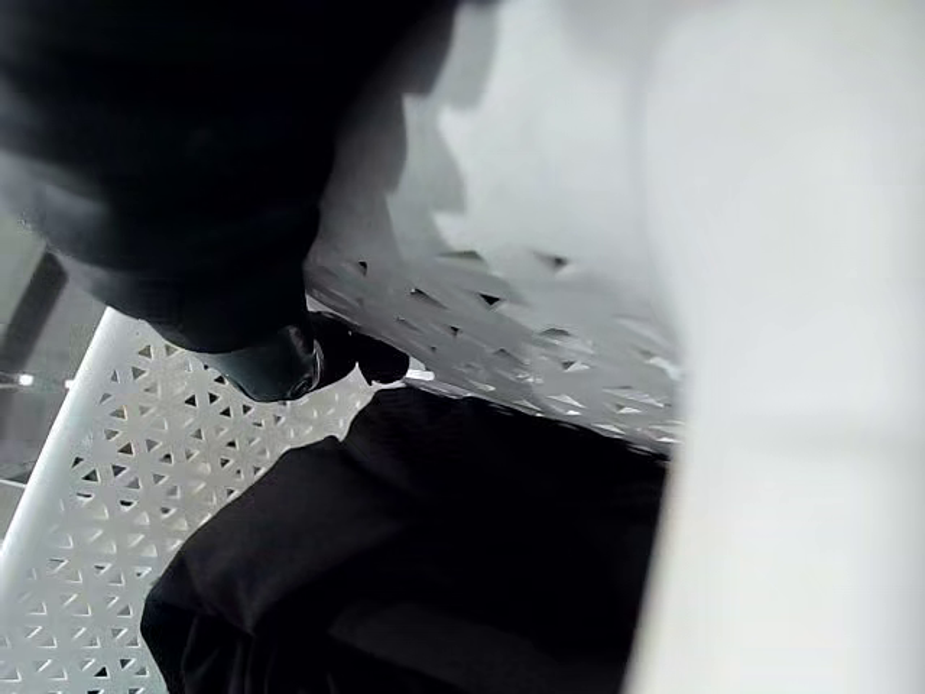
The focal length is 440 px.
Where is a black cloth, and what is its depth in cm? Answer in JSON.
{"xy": [307, 599], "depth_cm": 13.3}
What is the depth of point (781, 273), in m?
0.042
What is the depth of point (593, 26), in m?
0.036
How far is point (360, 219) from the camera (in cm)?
6.5
